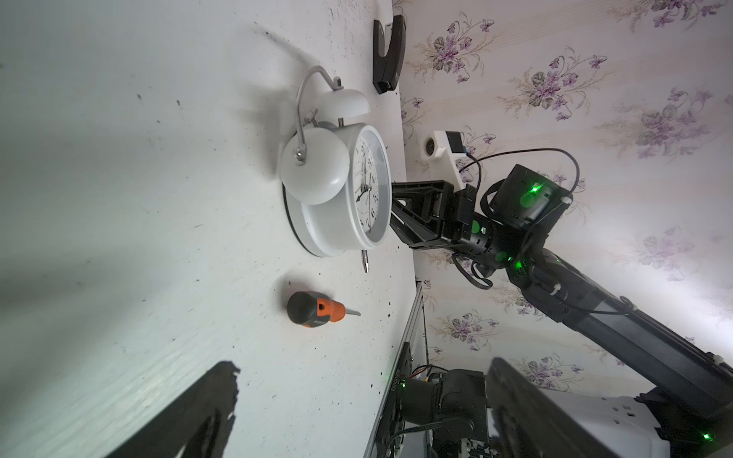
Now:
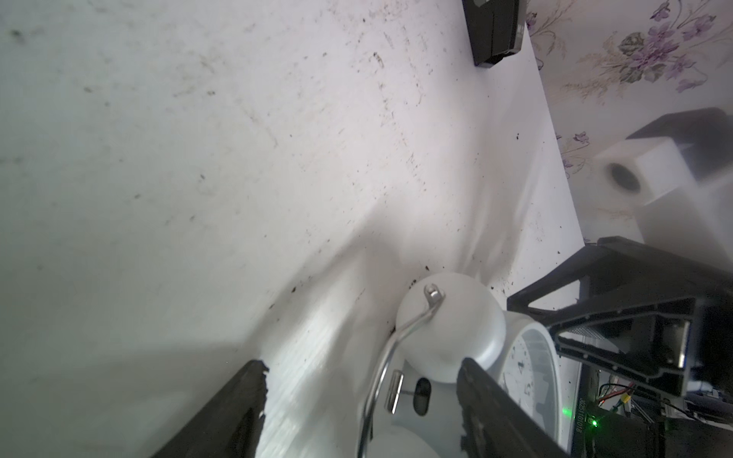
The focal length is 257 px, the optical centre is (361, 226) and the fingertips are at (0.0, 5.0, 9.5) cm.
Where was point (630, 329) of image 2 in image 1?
[419, 203]
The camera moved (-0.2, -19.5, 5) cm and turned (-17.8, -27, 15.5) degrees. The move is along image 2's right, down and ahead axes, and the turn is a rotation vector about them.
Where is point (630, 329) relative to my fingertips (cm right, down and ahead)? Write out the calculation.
Same point in image 1: (419, 203)
Lens distortion: small
Corrected for the turn = (419, 203) rotated by (17.8, 27, -15.5) degrees = (564, 55)
Disparity in y = 55 − 329 = -274 px
Pixels from centre = 55 − 226 = -171 px
Depth = (focal length × move down − pixels from centre × move ahead) ÷ disparity = (257 × (-19.5) − (-171) × 5) ÷ (-274) = (-5011.5 − (-855)) ÷ (-274) = -4156.5 ÷ (-274) = 15.2 cm
Right of the camera ≈ 15.9 cm
Down from the camera ≈ 5.7 cm
Offset = (right, down, depth) − fingertips = (15.9, 5.7, 15.2) − (0.0, 5.0, 9.5) = (15.9, 0.7, 5.7) cm
If I closed now, would that point be between the fingertips? no
